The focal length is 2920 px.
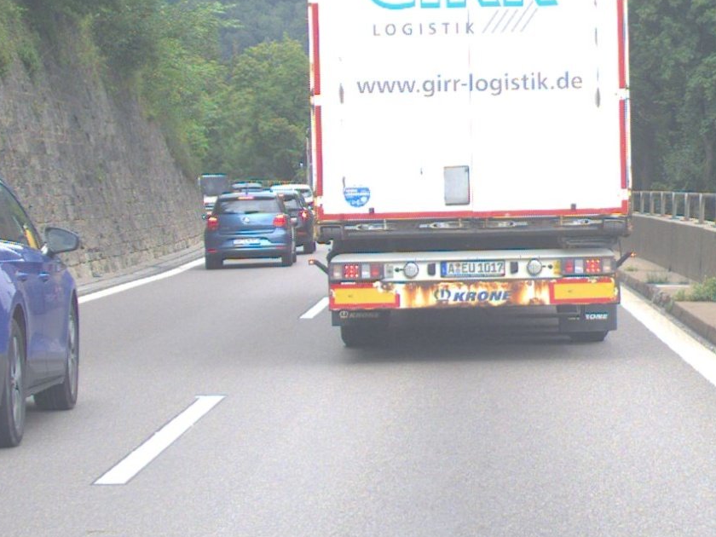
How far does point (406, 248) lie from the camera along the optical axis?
78.0 feet

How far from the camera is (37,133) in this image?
45.3 meters

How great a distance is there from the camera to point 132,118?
6008 cm

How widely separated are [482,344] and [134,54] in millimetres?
36666

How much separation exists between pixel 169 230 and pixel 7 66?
1750cm

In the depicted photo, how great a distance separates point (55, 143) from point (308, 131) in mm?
24600

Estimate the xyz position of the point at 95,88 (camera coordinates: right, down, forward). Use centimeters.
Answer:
(-486, -331, 5435)

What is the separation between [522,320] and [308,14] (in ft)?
11.4

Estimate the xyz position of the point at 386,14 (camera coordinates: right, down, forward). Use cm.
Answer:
(22, -195, 2256)

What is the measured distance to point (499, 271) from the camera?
2306 centimetres

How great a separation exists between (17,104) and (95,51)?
1074 cm

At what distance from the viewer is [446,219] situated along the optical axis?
22.6 m

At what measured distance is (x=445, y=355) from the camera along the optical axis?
24897 millimetres

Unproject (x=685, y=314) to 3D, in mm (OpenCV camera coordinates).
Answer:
(3432, 477, 30458)

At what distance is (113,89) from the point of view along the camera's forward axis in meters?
57.9

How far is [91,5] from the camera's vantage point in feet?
186

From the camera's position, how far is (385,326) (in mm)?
25098
